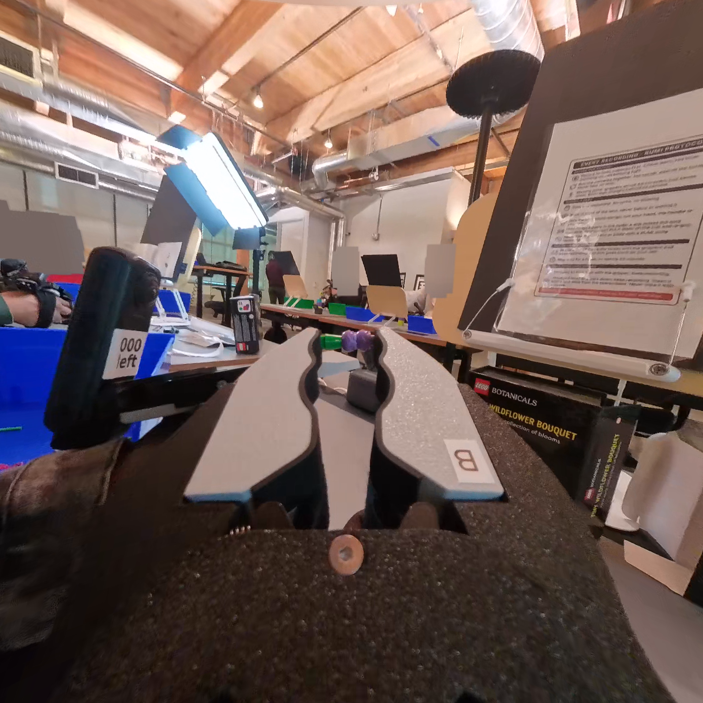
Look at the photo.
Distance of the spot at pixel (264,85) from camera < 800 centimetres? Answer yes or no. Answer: Yes
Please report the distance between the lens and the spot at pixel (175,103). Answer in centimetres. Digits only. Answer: 389.3
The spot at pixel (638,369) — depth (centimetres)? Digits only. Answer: 28.8
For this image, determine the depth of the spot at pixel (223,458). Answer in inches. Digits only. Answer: 2.8
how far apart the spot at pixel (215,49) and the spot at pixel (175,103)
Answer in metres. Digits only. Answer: 1.222
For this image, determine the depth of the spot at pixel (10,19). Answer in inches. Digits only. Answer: 117.0
